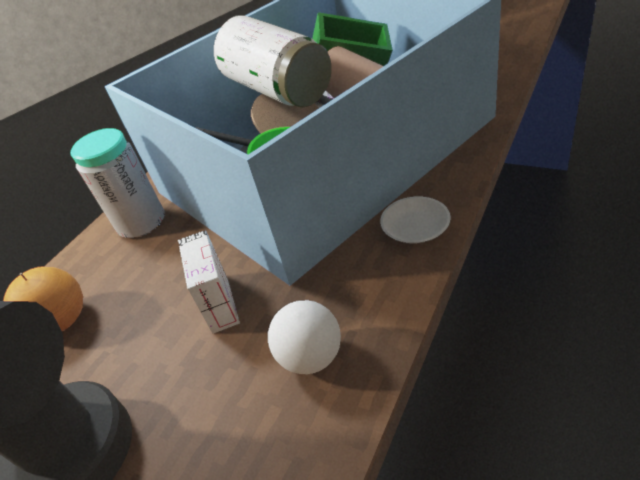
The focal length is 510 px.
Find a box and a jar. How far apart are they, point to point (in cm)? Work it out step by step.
Box: pixel (208, 282), depth ≈ 49.5 cm
Jar: pixel (118, 182), depth ≈ 62.3 cm
Gap across the image ≈ 17.6 cm
Depth gap = 62.3 − 49.5 = 12.8 cm
Distance = √(gap across the image² + depth gap²) = √(17.6² + 12.8²) = 21.8 cm
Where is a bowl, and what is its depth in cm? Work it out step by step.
Pixel: (415, 219)
Edge pixels: (381, 220), (449, 220)
Apparent span = 449 − 381 = 68 px
Actual span ≈ 7.7 cm
Depth = focal length × actual span / apparent span = 510 × 7.7 / 68 = 57.8 cm
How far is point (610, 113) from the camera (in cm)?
226.6
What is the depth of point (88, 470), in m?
0.42
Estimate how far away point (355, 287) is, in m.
0.55
